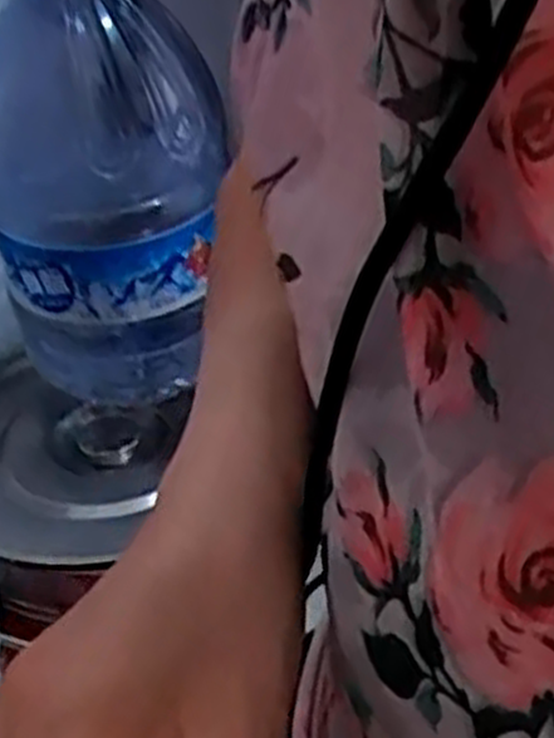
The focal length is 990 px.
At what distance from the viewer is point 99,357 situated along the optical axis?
98.8 centimetres

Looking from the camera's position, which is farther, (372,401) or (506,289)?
(372,401)

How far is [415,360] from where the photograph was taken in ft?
0.750

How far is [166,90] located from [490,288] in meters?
0.667

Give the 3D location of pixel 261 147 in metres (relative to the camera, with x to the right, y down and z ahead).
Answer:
(-0.004, -0.065, 0.295)

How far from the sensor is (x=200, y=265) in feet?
3.012

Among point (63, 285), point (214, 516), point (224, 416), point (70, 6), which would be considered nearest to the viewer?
point (214, 516)

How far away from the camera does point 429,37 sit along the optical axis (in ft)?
0.722

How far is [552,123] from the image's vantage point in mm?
204

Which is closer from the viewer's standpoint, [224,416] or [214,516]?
[214,516]

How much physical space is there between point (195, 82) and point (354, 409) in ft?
2.153

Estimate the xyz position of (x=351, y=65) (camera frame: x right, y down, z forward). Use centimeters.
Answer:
(1.8, -7.6, 25.5)

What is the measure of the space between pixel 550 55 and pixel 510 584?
0.112 m

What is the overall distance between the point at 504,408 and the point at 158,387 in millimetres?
767

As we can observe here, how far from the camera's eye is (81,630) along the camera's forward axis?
25.6 centimetres

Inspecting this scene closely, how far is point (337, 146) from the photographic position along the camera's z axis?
10.32 inches

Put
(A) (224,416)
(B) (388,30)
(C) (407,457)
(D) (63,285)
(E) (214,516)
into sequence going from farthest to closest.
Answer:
(D) (63,285) → (A) (224,416) → (E) (214,516) → (C) (407,457) → (B) (388,30)

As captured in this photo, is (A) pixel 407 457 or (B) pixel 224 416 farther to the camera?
(B) pixel 224 416

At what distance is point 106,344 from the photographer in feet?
3.251

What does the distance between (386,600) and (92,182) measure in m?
0.766

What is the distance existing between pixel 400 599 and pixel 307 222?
4.04 inches

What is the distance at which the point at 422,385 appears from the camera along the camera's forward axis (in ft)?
0.743

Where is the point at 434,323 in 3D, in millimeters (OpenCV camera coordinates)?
(35, -10, 224)
